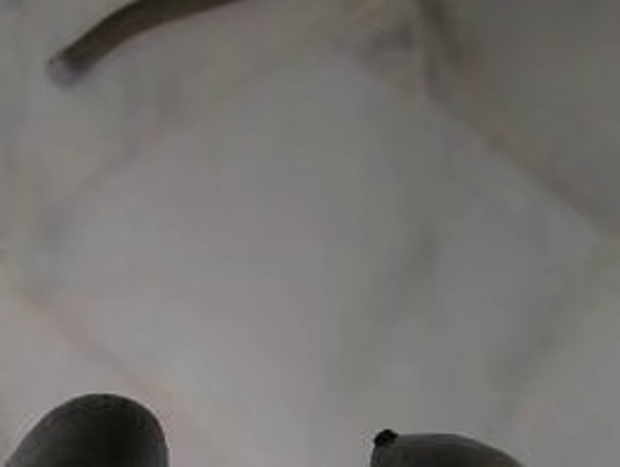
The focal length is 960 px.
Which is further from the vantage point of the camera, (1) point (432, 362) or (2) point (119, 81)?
(2) point (119, 81)

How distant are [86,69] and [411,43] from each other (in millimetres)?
244

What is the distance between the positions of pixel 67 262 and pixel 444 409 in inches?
11.18

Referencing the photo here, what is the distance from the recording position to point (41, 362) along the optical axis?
66.0 cm

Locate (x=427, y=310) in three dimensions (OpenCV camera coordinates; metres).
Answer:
(0.079, 0.053, 0.663)

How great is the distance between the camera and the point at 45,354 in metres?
0.66

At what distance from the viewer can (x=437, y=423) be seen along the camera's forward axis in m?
0.64

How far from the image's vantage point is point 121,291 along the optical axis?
26.43 inches

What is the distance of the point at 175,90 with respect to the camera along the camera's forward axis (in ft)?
2.39

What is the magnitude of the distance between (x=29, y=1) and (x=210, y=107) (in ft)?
0.61

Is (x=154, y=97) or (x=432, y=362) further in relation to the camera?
(x=154, y=97)

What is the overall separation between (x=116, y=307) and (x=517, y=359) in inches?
10.85

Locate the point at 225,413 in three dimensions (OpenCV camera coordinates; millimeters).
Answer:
(-58, 124, 645)

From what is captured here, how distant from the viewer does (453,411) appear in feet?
2.10

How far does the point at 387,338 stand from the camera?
0.66m

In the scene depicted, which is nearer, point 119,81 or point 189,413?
point 189,413

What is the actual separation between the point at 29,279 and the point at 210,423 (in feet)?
0.56

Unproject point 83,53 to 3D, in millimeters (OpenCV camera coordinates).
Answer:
(-165, -130, 697)

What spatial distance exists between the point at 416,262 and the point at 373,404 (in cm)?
10.3

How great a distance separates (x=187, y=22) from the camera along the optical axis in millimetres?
756

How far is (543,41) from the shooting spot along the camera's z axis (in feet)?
2.44
